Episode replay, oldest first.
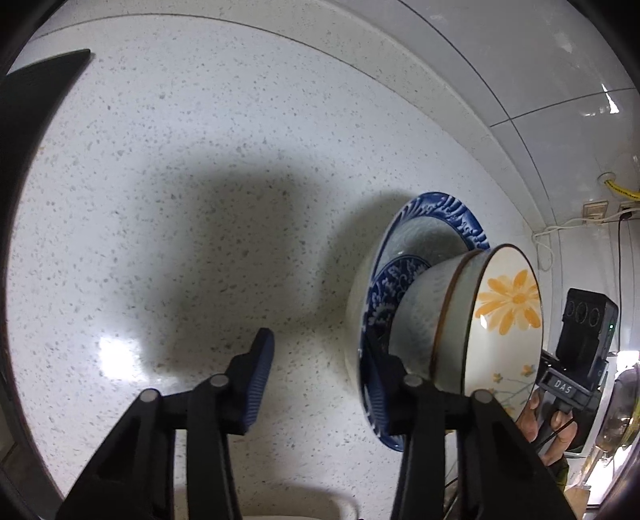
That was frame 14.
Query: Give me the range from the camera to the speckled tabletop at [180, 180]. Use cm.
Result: ~11.0 centimetres
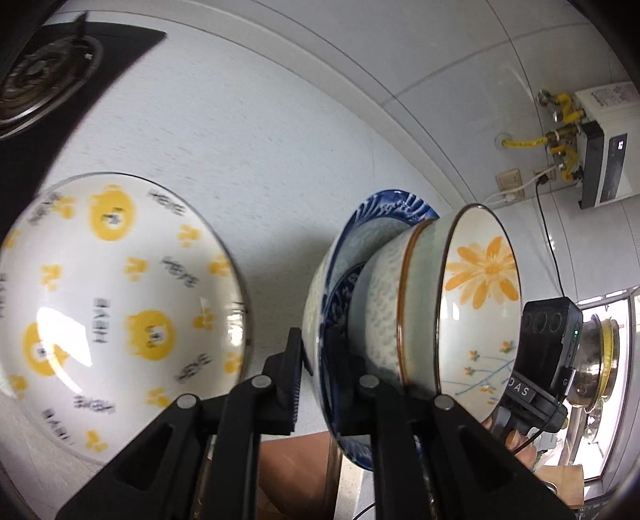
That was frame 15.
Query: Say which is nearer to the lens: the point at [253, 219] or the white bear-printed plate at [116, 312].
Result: the white bear-printed plate at [116, 312]
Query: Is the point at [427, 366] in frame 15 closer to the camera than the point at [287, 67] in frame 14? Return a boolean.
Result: true
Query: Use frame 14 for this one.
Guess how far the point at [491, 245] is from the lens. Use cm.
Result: ~29.1 centimetres
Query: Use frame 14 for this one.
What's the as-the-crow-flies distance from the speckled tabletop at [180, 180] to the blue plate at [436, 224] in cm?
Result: ~16.7 centimetres
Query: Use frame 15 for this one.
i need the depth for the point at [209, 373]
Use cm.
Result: ~19.1 centimetres
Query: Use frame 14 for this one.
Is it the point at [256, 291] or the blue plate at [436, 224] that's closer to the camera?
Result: the point at [256, 291]
